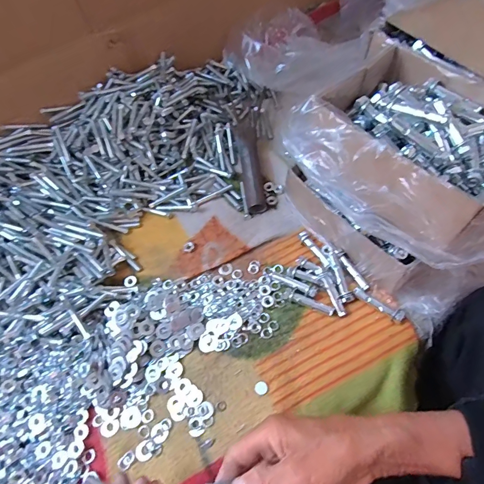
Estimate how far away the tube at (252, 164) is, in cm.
47.9
